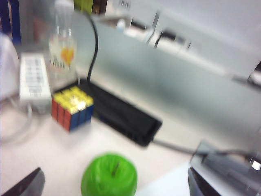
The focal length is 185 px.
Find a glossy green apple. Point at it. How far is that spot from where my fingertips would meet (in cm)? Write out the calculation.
Where the fingertips would meet: at (115, 169), depth ≈ 9.6 cm
Glossy green apple: at (109, 175), depth ≈ 24.8 cm
Ahead = object depth − fingertip depth = 24.8 − 9.6 = 15.2 cm
Right of the fingertips ≈ -2.2 cm
Down from the fingertips ≈ 6.6 cm
Total distance = √(ahead² + right² + down²) = √(15.2² + (-2.2)² + 6.6²) = 16.7 cm
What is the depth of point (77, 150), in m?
0.34
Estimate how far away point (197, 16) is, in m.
0.50
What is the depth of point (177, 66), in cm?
43.3
